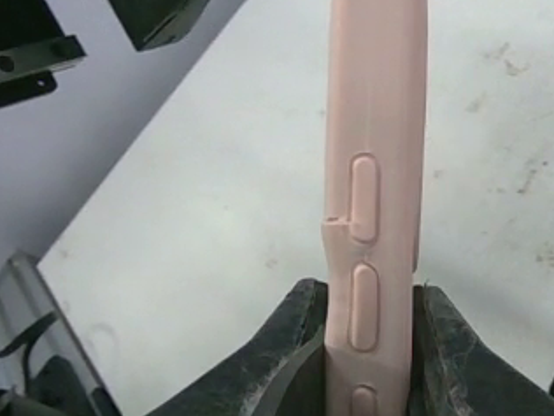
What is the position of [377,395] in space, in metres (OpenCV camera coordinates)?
(0.013, 0.024, 0.096)

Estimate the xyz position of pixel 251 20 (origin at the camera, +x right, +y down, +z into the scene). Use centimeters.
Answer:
(-2.1, -17.1, 70.4)

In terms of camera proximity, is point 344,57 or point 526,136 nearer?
point 344,57

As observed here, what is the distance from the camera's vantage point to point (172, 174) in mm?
647

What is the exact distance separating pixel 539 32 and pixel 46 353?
1.427 ft

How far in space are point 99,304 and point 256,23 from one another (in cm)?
27.9

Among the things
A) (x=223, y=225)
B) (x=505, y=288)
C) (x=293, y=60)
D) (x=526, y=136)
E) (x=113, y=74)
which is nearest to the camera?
(x=505, y=288)

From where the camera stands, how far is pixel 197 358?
1.625 feet

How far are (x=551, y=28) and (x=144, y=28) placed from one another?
26.6 centimetres

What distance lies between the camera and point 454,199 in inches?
16.22

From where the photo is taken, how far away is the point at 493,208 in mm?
390

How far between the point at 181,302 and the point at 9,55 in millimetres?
305

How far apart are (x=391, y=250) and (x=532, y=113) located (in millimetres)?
340

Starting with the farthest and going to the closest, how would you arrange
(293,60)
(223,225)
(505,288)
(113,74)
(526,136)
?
(113,74), (293,60), (223,225), (526,136), (505,288)

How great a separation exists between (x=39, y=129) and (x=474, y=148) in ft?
1.496

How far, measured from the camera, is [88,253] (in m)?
0.676

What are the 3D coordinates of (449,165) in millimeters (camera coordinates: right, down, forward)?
(100, -24, 429)

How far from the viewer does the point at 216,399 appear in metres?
0.088

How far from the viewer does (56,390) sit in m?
0.569

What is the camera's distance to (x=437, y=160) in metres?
0.438

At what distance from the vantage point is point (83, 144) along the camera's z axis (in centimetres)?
75.9

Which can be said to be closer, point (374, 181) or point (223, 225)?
point (374, 181)

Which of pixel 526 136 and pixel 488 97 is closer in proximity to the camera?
pixel 526 136
